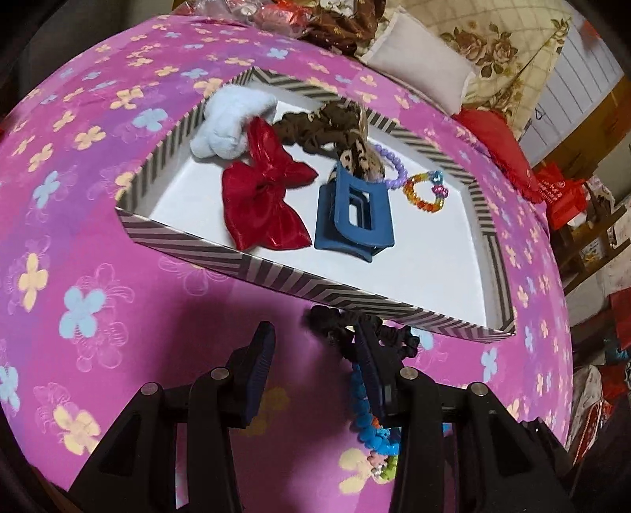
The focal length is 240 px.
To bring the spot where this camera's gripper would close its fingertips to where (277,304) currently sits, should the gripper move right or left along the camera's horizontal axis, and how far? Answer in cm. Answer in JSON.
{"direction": "left", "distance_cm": 2.3}

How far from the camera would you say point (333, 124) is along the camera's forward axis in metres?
0.207

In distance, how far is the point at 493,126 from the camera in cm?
56.5

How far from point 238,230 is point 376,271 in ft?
0.357

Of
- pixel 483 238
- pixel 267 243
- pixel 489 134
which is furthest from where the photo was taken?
pixel 489 134

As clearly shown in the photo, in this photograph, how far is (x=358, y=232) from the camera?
0.159 meters

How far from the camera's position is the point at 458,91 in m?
0.611

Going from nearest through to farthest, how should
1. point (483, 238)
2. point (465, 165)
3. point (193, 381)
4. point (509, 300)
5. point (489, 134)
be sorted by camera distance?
point (193, 381) → point (509, 300) → point (483, 238) → point (465, 165) → point (489, 134)

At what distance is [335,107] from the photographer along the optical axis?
0.205 m

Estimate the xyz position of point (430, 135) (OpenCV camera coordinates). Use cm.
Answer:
(21.9, -24.7, 37.7)

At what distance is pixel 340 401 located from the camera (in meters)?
0.133

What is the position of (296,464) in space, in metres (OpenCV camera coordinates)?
(-0.011, 0.117, 0.107)

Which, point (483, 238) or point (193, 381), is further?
point (483, 238)

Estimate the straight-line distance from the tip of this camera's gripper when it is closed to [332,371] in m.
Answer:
0.034

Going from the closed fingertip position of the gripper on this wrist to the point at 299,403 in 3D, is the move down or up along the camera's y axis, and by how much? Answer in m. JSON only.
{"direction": "down", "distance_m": 0.046}

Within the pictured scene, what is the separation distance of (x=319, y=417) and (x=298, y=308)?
70 mm

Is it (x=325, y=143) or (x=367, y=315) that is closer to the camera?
(x=367, y=315)

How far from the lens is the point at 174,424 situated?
0.203ft

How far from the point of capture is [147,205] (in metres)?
0.124

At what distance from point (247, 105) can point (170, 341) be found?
0.172 meters

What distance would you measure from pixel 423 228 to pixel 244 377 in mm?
217

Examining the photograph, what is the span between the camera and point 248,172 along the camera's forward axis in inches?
4.82

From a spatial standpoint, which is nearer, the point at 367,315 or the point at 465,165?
the point at 367,315

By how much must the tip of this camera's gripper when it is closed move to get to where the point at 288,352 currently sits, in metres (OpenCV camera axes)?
(-0.016, 0.017, 0.006)

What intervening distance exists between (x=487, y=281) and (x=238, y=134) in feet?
0.938

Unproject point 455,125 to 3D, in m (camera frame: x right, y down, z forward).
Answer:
(0.308, -0.309, 0.405)

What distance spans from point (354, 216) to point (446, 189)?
163 millimetres
